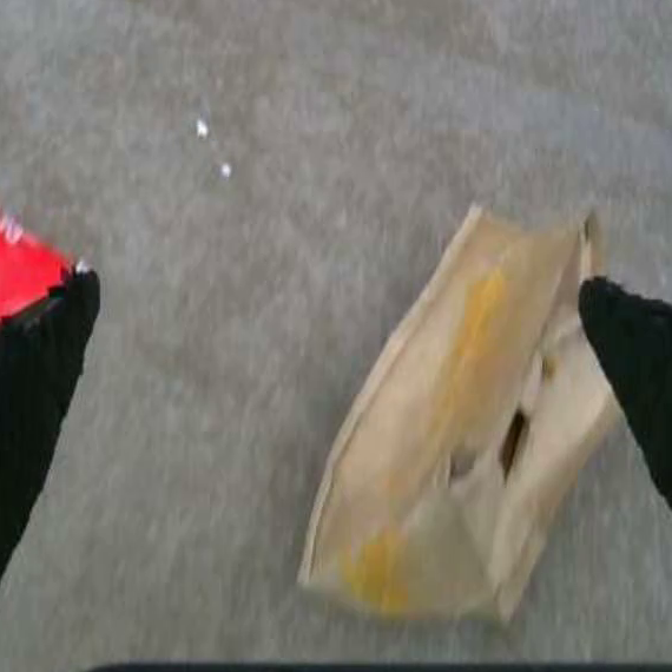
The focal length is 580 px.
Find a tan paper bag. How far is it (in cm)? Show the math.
Position in the image: (485, 406)
Opposite edges: (377, 361), (578, 471)
Size in pixels = sqrt((578 - 377)^2 + (471 - 361)^2) = 229 px
True size: about 9.9 cm
Depth = focal length * true size / size in pixels = 580 * 9.9 / 229 = 25.1 cm
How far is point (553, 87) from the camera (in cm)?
41.6
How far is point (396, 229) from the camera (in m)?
0.351
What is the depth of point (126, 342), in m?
0.308
